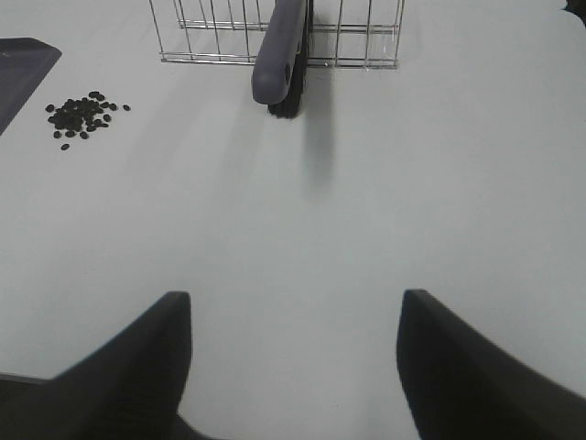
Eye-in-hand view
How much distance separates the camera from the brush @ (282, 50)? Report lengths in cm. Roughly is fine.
36
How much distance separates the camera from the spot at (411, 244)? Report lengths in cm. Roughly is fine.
41
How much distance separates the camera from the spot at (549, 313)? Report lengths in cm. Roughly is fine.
37
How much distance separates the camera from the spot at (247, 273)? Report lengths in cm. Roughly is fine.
39
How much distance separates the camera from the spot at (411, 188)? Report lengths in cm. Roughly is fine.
45
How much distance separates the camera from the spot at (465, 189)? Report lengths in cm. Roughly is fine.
45
